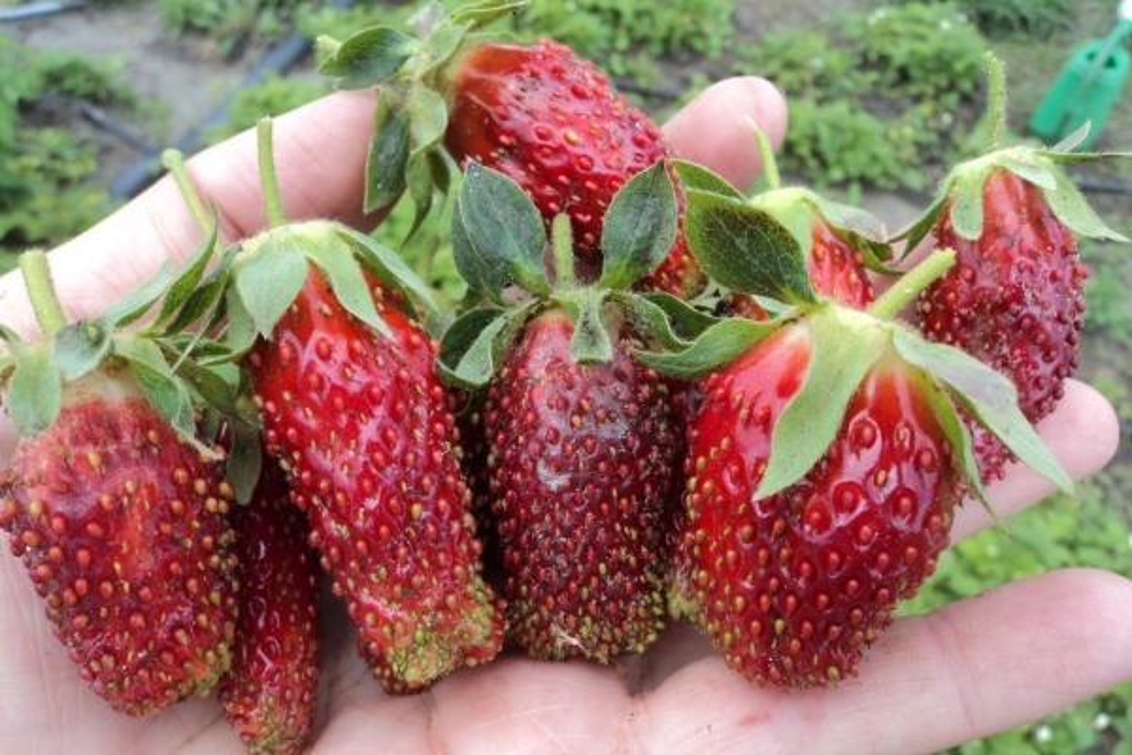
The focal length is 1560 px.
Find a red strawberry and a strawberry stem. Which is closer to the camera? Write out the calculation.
Red strawberry: pixel (819, 459), depth: about 20.2 cm
Strawberry stem: pixel (268, 176), depth: about 23.5 cm
Depths: 20.2 < 23.5
Closer: red strawberry
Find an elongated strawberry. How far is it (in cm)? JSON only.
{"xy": [365, 440], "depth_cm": 21.4}
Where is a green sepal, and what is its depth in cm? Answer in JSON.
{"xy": [821, 395], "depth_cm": 20.0}
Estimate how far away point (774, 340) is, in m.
0.210
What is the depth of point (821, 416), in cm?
19.9
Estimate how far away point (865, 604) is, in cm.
20.8
